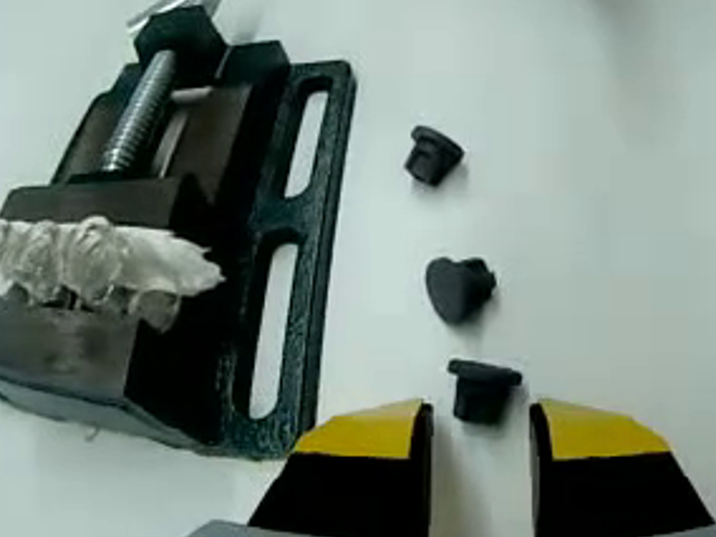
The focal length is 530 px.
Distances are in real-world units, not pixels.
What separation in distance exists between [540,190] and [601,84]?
2.32 inches

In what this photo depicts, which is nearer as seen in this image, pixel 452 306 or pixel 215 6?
pixel 452 306

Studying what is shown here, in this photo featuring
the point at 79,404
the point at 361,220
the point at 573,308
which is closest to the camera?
the point at 79,404

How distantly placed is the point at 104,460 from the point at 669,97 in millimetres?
238

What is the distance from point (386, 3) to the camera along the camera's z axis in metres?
0.235

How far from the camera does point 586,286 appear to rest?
0.144 metres

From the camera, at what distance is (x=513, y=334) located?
14.3 cm

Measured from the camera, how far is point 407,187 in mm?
175

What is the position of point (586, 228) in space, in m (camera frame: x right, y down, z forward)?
(0.070, -0.011, 0.153)

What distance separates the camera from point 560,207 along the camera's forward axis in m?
0.158

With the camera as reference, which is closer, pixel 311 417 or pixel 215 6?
pixel 311 417

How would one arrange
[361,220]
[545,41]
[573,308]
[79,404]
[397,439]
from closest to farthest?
[397,439], [79,404], [573,308], [361,220], [545,41]

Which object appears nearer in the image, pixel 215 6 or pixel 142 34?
pixel 142 34

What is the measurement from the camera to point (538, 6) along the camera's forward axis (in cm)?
21.2

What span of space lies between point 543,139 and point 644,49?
0.072 m

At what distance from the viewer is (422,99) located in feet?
0.642

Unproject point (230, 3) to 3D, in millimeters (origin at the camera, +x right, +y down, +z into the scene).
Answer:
(-77, -142, 266)

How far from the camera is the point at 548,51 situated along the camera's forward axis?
0.195m

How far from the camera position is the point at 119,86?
0.205 m

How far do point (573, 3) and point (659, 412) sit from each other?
0.186 meters

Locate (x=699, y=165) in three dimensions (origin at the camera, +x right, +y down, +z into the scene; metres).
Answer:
(0.116, -0.033, 0.153)

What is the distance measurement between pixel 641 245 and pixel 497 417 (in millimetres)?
69

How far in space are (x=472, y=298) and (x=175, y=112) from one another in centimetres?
12.7
